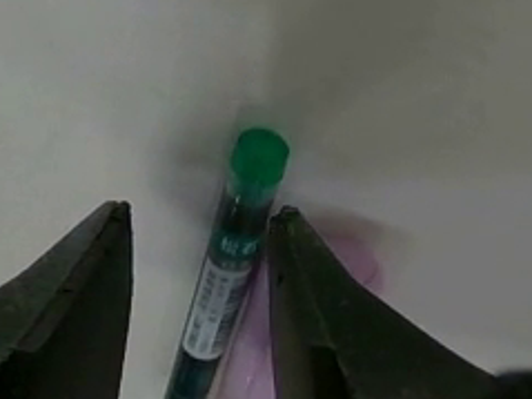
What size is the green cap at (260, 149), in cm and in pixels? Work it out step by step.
True span ≈ 1.0 cm
Edge pixels: (260, 128), (260, 188)
Apparent span = 188 − 128 = 60 px
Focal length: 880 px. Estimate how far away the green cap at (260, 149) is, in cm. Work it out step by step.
Depth = focal length × true span / apparent span = 880 × 1.0 / 60 = 14.7 cm
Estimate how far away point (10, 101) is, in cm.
15.3
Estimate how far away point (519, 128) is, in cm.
14.9
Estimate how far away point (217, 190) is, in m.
0.16
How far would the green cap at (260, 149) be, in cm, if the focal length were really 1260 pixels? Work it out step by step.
Depth = focal length × true span / apparent span = 1260 × 1.0 / 60 = 21.0 cm
